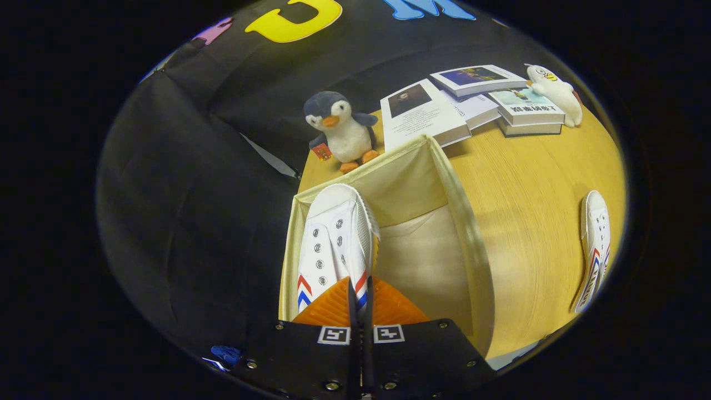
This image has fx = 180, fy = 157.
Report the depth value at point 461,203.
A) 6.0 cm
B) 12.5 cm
B
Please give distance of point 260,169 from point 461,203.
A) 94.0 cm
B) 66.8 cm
A
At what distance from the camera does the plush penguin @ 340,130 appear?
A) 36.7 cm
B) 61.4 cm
A
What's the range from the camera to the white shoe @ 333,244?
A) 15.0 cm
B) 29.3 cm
A
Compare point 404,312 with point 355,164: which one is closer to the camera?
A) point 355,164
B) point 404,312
B
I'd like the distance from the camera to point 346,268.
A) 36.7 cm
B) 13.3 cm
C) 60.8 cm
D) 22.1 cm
B
